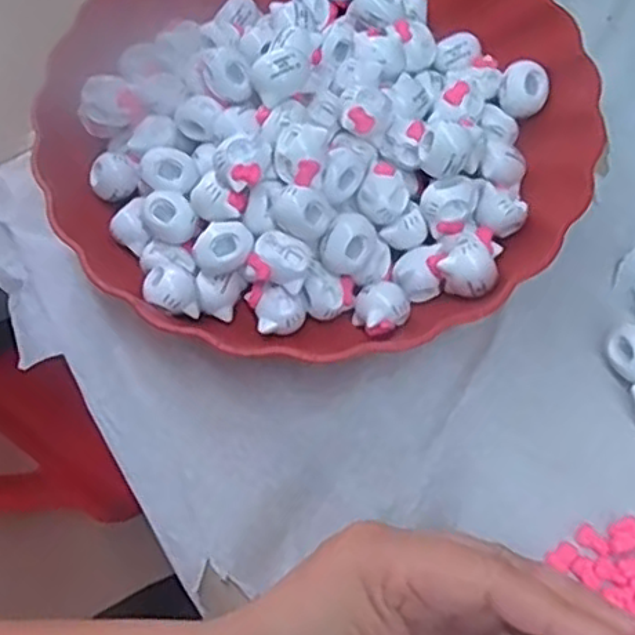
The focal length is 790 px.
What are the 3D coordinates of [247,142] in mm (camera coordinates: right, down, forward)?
(-29, -72, 319)

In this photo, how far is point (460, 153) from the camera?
0.324 metres

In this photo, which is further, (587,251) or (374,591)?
(587,251)

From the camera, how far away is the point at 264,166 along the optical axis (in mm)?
322

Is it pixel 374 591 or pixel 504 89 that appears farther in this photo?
pixel 504 89

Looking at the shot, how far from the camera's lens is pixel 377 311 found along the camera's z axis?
324mm

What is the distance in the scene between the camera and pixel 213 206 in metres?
0.324

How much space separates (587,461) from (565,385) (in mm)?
31

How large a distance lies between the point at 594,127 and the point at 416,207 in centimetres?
8.1

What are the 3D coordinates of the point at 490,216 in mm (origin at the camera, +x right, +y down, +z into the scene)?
(74, -44, 340)

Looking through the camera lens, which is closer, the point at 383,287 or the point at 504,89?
the point at 383,287

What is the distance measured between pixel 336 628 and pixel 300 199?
156 millimetres

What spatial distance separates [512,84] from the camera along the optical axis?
36.6 centimetres

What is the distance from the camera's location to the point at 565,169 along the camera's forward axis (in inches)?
13.43

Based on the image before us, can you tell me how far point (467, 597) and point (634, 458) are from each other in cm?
12.3

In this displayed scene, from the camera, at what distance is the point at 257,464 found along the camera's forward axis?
31.8cm

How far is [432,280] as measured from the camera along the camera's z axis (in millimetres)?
339

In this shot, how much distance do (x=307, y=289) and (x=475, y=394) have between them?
8.1 centimetres

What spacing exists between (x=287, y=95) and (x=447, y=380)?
0.138 metres

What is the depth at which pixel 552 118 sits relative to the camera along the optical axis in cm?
36.3

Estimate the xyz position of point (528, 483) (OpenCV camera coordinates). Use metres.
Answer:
(0.083, 0.065, 0.325)

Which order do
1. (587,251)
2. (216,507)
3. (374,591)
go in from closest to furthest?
(374,591) < (216,507) < (587,251)

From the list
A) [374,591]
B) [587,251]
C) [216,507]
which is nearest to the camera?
[374,591]
